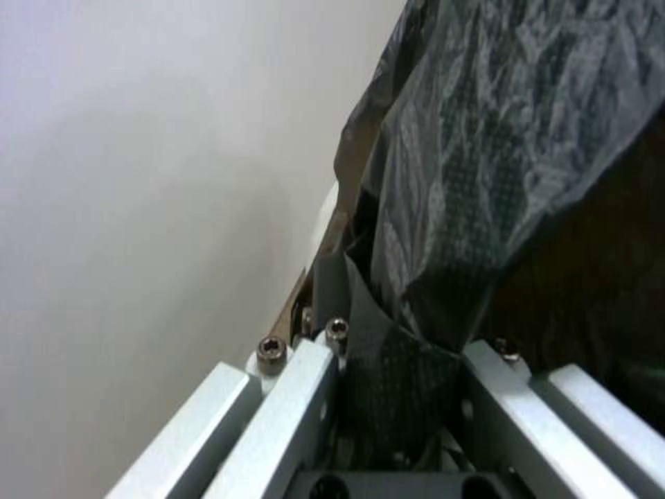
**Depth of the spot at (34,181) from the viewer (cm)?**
19.7 cm

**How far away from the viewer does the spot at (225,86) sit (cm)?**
32.6 cm

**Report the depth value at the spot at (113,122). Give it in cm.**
23.3 cm

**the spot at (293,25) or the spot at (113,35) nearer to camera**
the spot at (113,35)

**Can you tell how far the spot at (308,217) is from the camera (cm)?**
54.5 cm

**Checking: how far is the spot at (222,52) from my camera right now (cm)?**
31.4 cm

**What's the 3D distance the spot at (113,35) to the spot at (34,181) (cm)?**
8.7 cm

